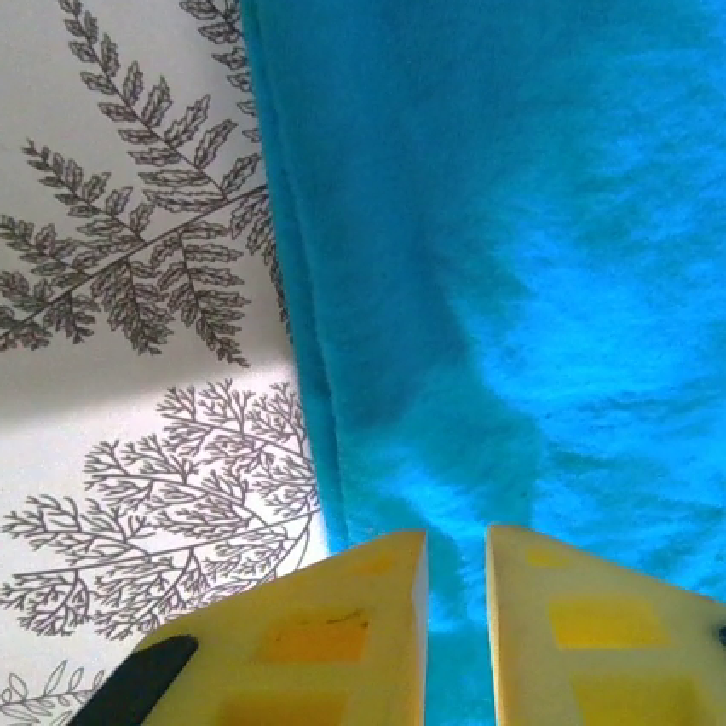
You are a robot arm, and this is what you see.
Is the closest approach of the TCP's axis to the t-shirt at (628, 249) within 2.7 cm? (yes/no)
No
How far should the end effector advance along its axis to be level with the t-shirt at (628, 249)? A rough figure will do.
5 cm
